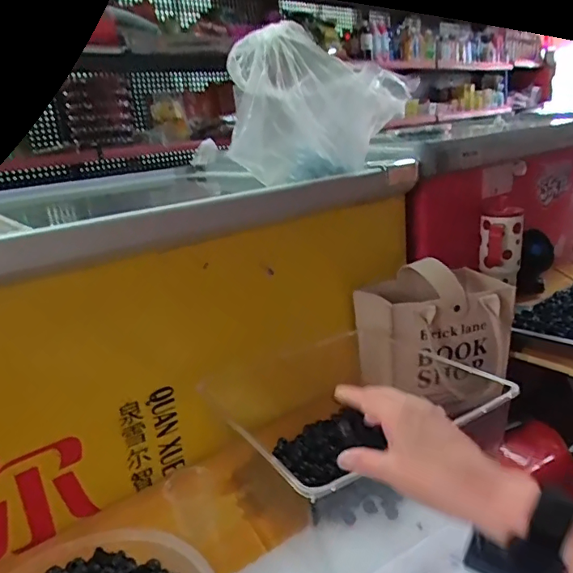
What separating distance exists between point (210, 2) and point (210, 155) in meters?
1.06

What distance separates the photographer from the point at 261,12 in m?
2.40

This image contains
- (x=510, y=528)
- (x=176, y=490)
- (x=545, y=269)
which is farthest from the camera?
(x=545, y=269)

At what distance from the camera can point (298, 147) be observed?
91.5 centimetres

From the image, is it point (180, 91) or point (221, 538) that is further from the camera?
point (180, 91)

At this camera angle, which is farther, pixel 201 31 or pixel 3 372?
pixel 201 31

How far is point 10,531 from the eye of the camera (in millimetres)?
643

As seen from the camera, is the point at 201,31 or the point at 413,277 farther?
the point at 201,31

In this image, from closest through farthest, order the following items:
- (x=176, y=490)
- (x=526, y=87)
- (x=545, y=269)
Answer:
(x=176, y=490) → (x=545, y=269) → (x=526, y=87)

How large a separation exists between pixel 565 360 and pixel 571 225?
2.198 ft

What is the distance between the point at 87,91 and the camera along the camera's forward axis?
7.026 feet

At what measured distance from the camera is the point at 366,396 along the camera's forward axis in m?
0.44

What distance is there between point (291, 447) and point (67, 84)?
78.31 inches

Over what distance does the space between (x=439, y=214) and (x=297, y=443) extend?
2.003 ft

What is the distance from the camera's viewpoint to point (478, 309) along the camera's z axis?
32.92 inches

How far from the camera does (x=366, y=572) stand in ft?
1.80

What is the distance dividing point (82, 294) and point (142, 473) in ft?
0.94

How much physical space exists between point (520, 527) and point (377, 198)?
2.208ft

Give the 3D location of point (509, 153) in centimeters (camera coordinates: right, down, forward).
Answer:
(48.8, -29.2, 108.0)

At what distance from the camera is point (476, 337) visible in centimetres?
86.0

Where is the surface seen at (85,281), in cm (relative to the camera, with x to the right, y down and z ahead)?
(-28.9, -0.8, 70.8)

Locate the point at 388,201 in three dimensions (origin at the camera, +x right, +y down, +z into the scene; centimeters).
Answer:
(19.5, -16.4, 94.6)

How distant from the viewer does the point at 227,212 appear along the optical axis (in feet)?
2.62
